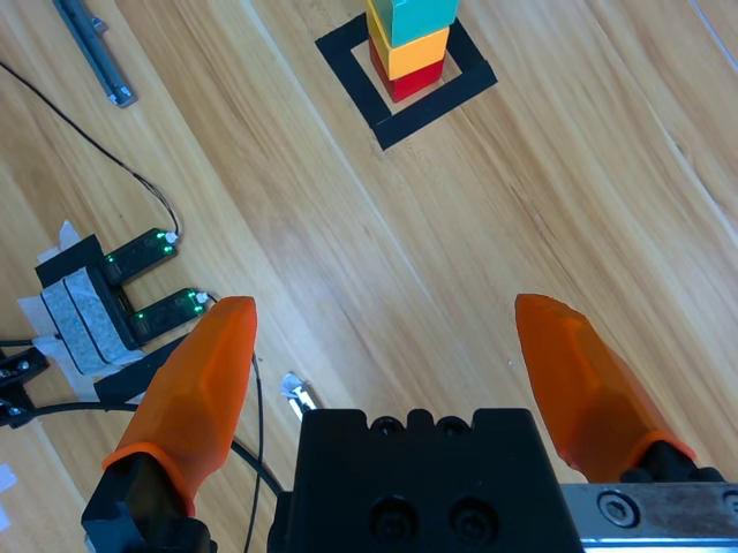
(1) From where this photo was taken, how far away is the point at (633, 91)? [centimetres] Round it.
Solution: ~34 cm
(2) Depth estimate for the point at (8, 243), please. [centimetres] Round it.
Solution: ~36 cm
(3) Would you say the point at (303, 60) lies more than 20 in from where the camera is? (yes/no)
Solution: No
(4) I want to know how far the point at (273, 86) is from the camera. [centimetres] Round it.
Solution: ~35 cm
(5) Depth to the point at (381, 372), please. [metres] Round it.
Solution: ~0.34 m
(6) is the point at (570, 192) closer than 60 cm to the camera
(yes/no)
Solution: Yes
